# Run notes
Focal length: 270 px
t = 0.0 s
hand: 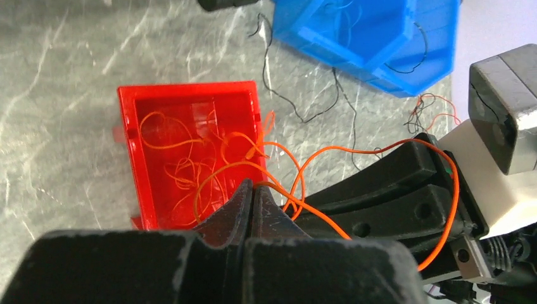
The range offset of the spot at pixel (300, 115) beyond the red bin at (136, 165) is 20.0 cm.
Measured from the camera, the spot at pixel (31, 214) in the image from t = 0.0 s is 22.9 cm away.
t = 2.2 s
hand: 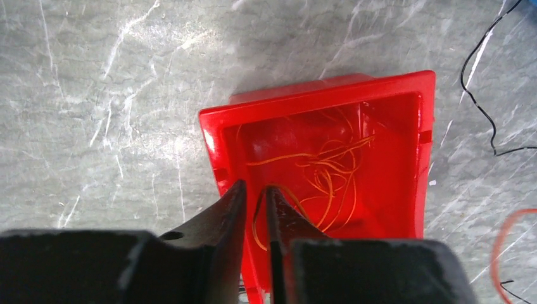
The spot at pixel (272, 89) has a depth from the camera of 20.4 cm.
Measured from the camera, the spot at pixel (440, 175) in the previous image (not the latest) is 13.7 cm away.
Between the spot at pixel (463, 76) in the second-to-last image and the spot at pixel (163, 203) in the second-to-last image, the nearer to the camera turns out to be the spot at pixel (163, 203) in the second-to-last image.
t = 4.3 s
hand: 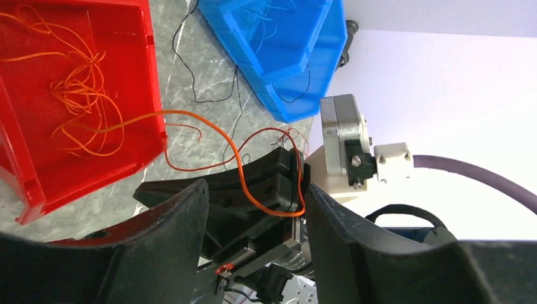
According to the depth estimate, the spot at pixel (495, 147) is 70.8 cm from the camera.
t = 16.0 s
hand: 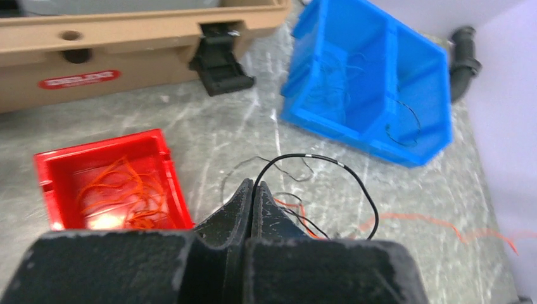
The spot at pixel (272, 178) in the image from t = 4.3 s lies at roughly 18.3 cm from the camera.
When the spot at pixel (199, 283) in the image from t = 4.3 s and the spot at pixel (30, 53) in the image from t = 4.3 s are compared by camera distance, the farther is the spot at pixel (199, 283) in the image from t = 4.3 s.
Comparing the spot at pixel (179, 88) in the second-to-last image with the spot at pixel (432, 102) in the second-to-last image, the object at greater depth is the spot at pixel (432, 102) in the second-to-last image.
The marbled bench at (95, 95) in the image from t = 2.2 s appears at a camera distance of 19.8 cm.
